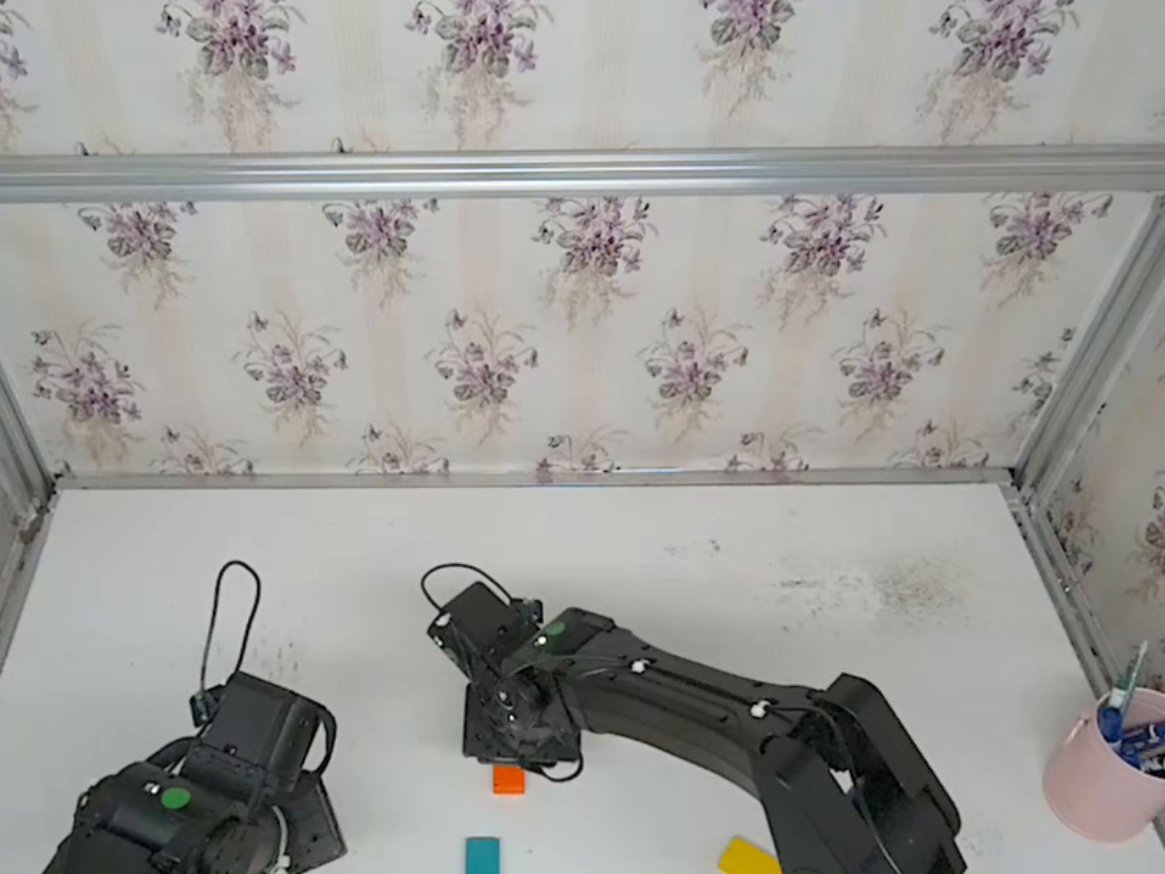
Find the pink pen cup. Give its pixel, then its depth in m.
(1092, 791), 0.893 m
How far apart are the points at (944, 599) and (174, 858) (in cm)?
87.6
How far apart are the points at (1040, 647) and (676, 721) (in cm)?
65.4
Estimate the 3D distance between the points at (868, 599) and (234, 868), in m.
0.774
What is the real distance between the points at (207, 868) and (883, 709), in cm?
38.5
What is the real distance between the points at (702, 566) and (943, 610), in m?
0.258
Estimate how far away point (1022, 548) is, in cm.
118.1
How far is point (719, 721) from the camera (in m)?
0.621
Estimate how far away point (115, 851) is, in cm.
53.9
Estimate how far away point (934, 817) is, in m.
0.599
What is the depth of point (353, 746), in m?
1.005
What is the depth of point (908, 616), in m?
1.110
